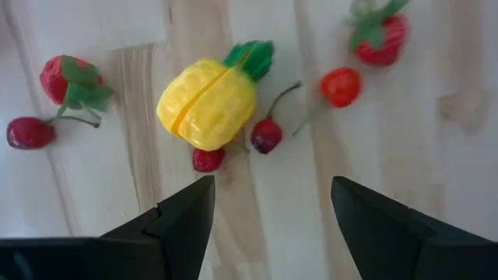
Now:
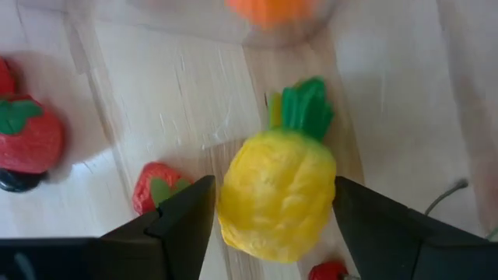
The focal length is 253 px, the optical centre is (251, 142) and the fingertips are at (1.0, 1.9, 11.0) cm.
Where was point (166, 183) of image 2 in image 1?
[76, 63]
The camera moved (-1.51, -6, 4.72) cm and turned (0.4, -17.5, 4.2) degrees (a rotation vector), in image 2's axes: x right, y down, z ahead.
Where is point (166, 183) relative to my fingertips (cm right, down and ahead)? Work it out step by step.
Same point in image 1: (76, 63)
Lens distortion: small
Without the rotation = (76, 63) rotated by (-0.4, 17.5, -4.2) degrees = (169, 85)
Disparity in y = 85 - 183 = -98 px
Pixels from centre = 85 - 142 = -57 px
Depth = (focal length * move down - pixels from centre * move ahead) / disparity = (253 * (-6) - (-57) * 4.72) / (-98) = (-1518 - (-269.04)) / (-98) = -1248.96 / (-98) = 12.7 cm
Right of the camera = (x - centre x) * depth / focal length = (166 - 251) * 12.7 / 253 = -4.3 cm
Down from the camera = (y - centre y) * depth / focal length = (183 - 142) * 12.7 / 253 = 2.1 cm
Offset = (right, down, depth) - fingertips = (-4.3, 2.1, 12.7) - (1.0, 1.9, 11.0) = (-5.3, 0.2, 1.7) cm
Between the fingers? no
